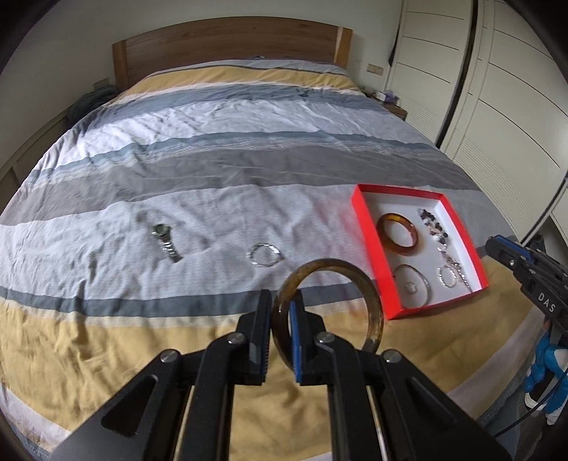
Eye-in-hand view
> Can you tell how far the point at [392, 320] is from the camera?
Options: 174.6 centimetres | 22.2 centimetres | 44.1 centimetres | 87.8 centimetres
22.2 centimetres
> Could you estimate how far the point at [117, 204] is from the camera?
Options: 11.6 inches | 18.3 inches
11.6 inches
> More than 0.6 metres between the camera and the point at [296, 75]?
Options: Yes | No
Yes
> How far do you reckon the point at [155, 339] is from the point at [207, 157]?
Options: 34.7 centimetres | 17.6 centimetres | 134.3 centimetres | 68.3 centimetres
34.7 centimetres
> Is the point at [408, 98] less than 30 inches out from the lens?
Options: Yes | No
No
